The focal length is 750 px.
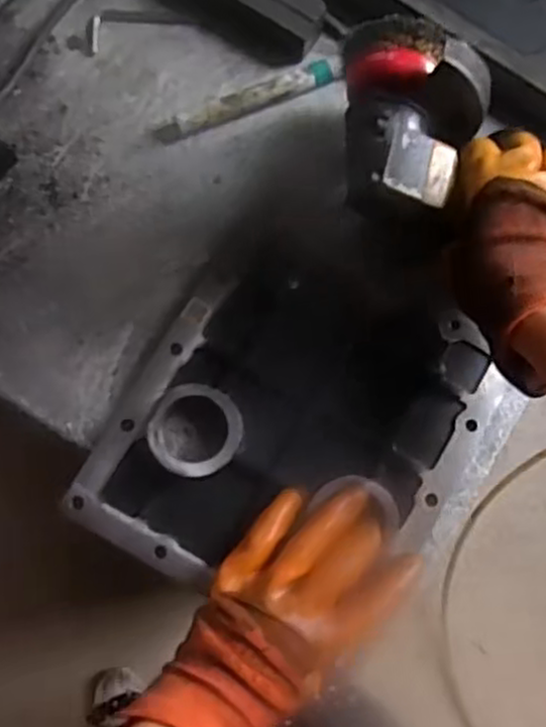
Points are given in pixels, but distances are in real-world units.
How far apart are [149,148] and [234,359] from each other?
0.161 meters

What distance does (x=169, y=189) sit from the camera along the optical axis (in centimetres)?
52.4

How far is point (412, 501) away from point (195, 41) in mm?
355

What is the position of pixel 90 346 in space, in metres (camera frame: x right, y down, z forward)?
(-0.120, -0.011, 0.503)

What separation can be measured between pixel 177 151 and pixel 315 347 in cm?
16.7

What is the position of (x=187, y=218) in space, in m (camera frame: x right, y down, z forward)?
(-0.058, -0.098, 0.519)

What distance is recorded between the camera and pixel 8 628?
1608 mm

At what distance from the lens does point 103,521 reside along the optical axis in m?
0.466

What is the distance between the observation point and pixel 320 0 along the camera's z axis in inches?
20.64

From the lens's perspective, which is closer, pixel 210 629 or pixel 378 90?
pixel 210 629

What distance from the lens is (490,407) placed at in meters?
0.495

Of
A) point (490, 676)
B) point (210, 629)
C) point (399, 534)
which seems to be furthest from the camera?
point (490, 676)

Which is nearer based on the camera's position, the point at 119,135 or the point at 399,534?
the point at 399,534

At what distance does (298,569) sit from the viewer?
0.423 metres

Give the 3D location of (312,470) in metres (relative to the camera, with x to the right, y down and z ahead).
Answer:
(0.025, 0.068, 0.470)

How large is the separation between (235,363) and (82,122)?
7.89 inches

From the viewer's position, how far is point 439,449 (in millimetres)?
485

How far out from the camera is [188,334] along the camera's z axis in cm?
49.5

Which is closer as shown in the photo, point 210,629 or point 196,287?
point 210,629

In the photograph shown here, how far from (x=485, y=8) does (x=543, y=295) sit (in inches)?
9.38

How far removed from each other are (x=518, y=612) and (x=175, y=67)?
1.008 meters

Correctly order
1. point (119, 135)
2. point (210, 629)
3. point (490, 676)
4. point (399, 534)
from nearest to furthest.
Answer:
1. point (210, 629)
2. point (399, 534)
3. point (119, 135)
4. point (490, 676)

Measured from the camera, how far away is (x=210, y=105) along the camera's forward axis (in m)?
0.521
